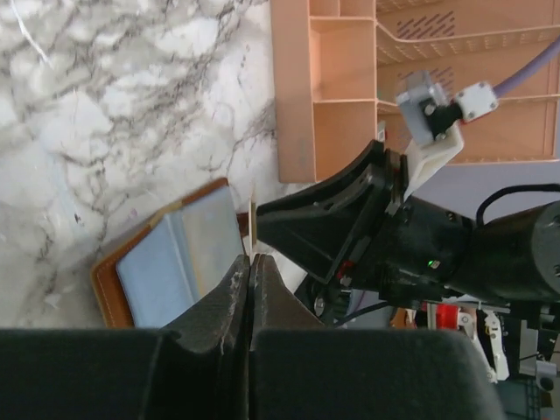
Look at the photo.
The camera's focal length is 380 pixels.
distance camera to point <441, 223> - 10.9 inches
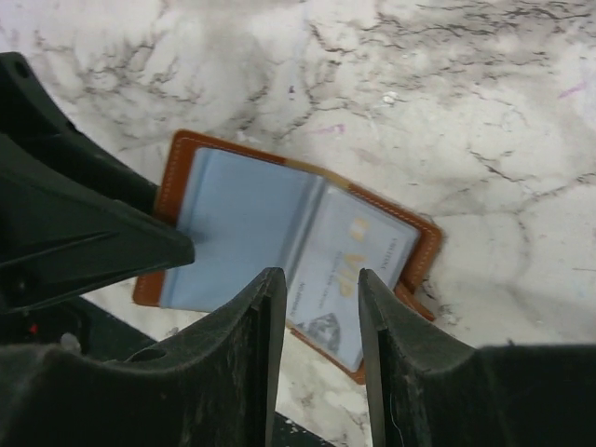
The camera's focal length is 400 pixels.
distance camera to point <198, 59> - 10.8 inches
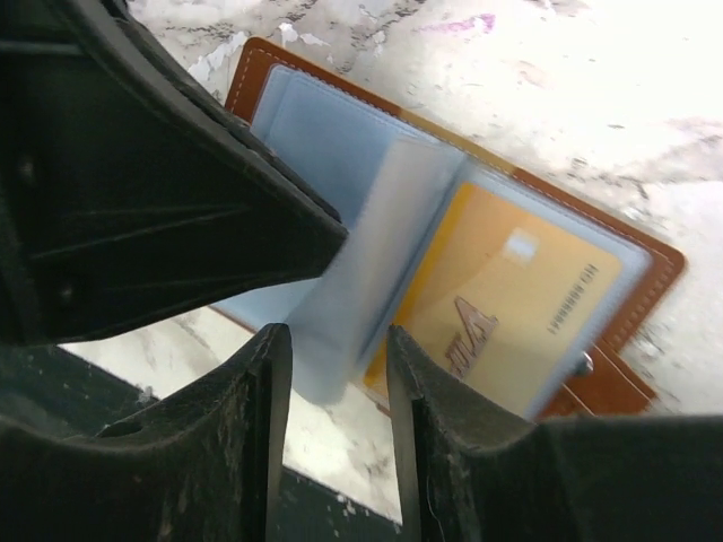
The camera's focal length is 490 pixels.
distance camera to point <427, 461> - 2.7 inches
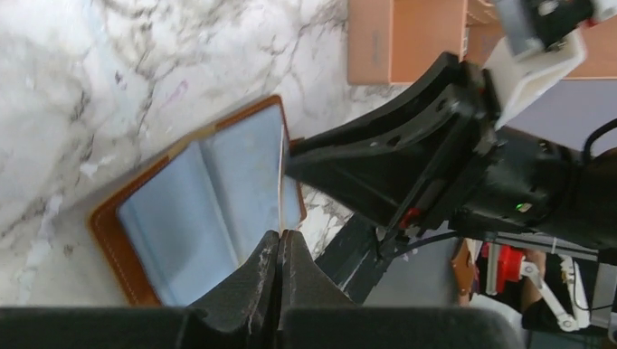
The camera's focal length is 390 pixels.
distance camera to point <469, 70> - 8.8 inches
